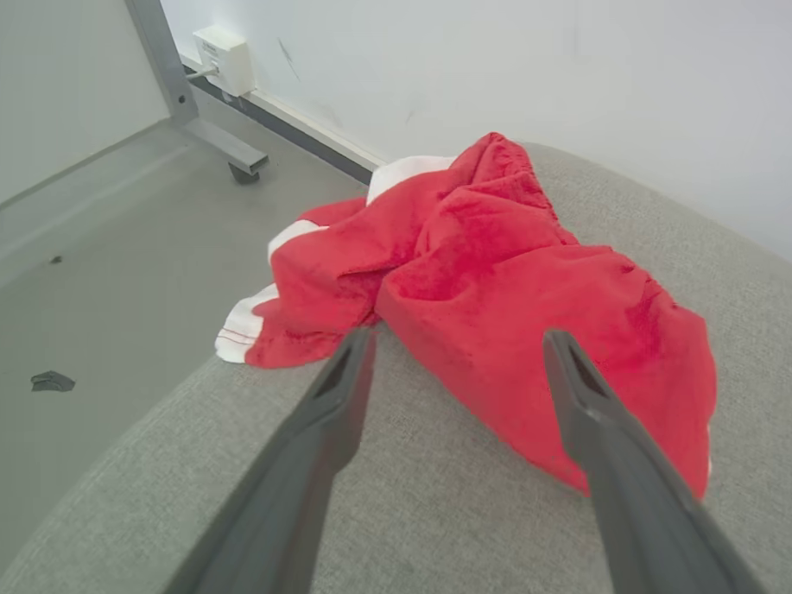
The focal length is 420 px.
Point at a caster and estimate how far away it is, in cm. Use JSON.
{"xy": [244, 176], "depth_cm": 76.7}
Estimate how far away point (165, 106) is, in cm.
69.3
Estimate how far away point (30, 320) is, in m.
0.57
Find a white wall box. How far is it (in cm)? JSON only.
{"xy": [222, 56], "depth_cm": 73.2}
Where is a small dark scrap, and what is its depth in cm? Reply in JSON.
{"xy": [52, 380], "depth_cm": 52.9}
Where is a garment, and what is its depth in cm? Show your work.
Position in the image: (513, 293)
Edge pixels: (293, 222), (715, 376)
Size in pixels = √((715 − 293)² + (376 − 222)²) = 449 px
Physical size ≈ 20.3 cm
Distance from the camera = focal length × physical size ÷ size in pixels = 420 × 20.3 ÷ 449 = 19.0 cm
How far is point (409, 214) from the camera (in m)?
0.20
